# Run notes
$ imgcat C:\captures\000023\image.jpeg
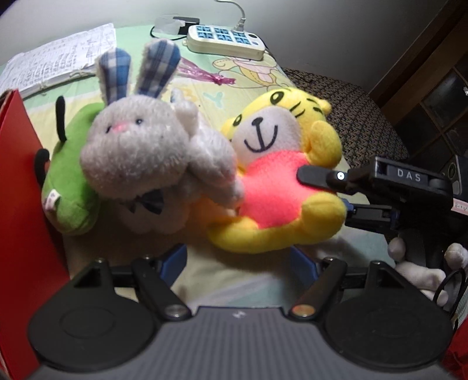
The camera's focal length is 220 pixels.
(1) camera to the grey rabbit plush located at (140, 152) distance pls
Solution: 113 mm
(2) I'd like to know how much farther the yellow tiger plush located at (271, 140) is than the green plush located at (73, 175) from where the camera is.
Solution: 55 mm
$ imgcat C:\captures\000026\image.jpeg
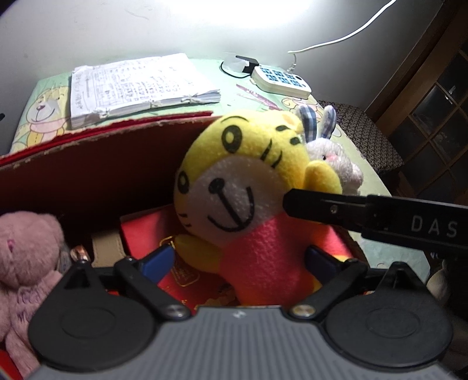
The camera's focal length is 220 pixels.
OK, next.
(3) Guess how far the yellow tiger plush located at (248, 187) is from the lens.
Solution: 136 mm
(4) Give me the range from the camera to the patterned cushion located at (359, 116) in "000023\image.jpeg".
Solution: 740 mm
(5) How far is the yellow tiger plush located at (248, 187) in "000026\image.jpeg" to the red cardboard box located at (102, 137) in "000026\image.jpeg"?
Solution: 107 mm
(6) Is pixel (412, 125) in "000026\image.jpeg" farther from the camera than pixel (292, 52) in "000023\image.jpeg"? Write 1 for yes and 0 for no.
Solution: 1
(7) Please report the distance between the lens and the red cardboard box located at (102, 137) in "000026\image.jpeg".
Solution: 125 mm
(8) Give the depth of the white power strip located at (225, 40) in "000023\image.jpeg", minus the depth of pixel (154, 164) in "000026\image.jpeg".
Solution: 184 mm
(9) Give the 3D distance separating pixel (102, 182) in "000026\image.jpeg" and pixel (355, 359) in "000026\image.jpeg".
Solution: 189 mm
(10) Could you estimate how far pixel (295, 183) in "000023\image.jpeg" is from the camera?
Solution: 173 mm
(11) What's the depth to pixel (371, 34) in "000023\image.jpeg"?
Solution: 603 mm
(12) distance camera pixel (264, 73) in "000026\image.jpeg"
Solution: 501 mm
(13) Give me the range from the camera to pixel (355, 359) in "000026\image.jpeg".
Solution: 36 mm
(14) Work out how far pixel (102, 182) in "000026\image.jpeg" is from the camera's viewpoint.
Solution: 151 mm
